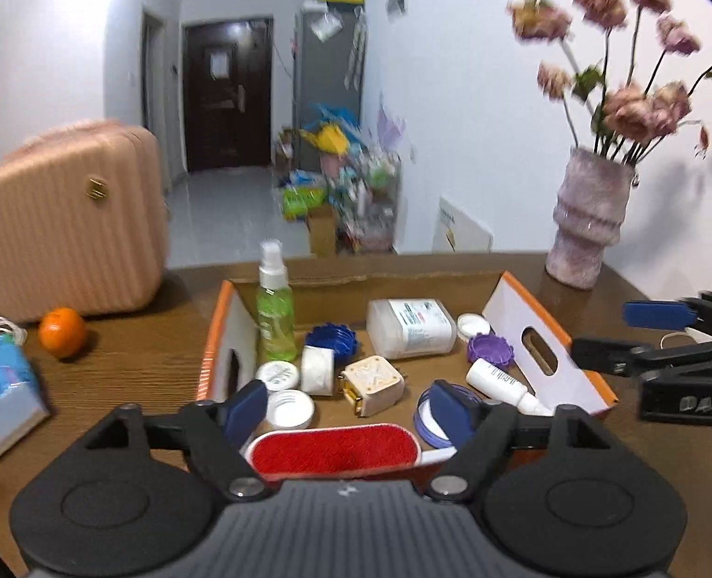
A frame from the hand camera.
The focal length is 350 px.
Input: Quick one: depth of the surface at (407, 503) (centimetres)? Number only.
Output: 5.3
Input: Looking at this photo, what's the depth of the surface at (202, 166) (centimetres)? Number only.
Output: 407.5
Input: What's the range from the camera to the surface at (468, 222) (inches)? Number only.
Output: 50.2
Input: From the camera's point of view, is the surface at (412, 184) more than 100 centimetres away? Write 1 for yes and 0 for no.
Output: 1
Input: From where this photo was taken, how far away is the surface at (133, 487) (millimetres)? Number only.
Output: 48
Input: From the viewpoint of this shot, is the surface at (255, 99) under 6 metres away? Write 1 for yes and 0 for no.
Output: 1
